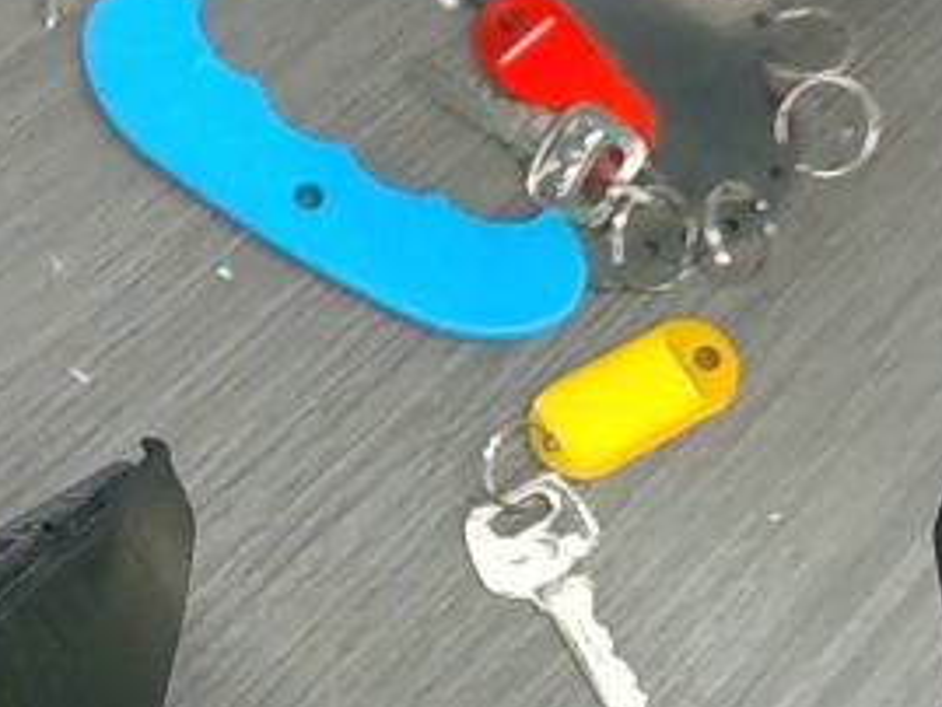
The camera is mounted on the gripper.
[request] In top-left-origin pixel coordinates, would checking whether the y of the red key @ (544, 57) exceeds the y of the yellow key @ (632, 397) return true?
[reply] no
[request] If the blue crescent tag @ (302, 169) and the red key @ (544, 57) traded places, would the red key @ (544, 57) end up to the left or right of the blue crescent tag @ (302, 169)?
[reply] left
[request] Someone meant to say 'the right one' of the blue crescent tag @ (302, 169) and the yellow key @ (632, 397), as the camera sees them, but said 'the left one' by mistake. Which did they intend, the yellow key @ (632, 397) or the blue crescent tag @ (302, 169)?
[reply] the yellow key
